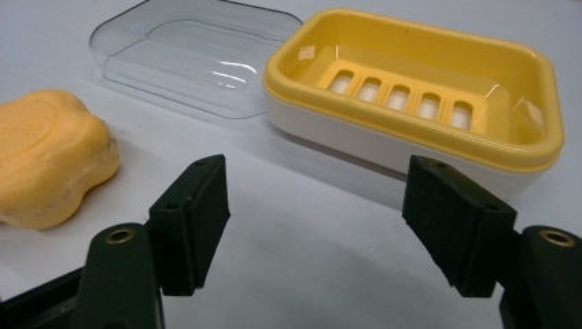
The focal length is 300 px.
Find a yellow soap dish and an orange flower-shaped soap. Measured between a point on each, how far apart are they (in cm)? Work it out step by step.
Yellow soap dish: pixel (412, 30), depth: about 17.2 cm
Orange flower-shaped soap: pixel (48, 154), depth: about 11.2 cm
Offset in the image plane: about 17.9 cm
Depth offset = 17.2 - 11.2 = 6.0 cm
Distance = sqrt(offset in the image plane^2 + depth offset^2) = sqrt(17.9^2 + 6.0^2) = 18.9 cm
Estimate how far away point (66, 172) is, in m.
0.117
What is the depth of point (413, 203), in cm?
9.1
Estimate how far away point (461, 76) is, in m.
0.173
